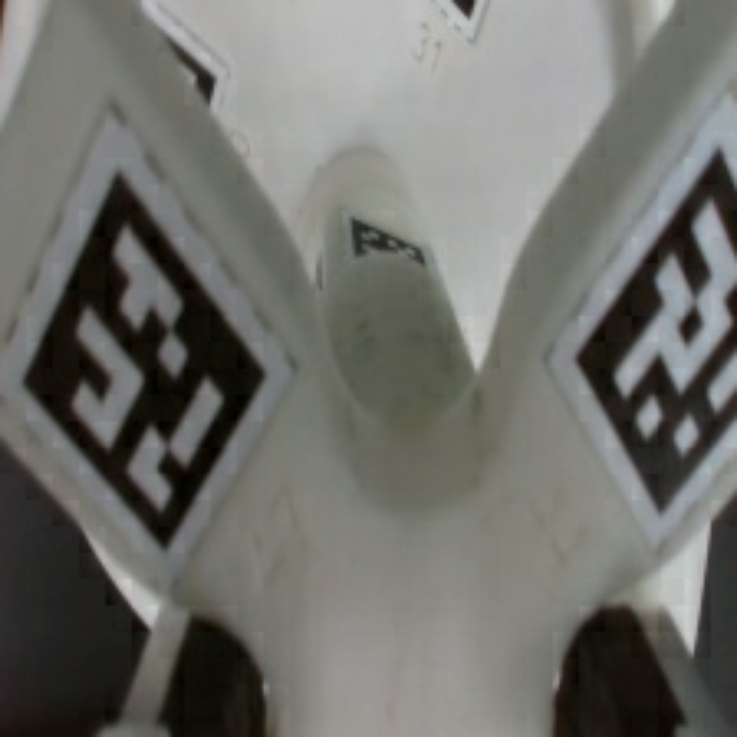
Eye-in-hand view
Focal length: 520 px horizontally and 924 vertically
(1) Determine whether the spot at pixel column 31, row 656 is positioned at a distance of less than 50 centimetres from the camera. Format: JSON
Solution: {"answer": true}
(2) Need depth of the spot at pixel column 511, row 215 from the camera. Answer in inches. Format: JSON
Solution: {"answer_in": 6.8}
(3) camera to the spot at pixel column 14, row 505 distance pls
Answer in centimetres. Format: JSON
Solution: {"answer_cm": 18.1}
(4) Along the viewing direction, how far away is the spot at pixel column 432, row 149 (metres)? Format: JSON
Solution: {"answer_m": 0.173}
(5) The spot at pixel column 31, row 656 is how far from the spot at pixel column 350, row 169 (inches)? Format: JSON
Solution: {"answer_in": 6.2}
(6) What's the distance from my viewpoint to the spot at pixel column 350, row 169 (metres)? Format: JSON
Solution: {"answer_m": 0.163}
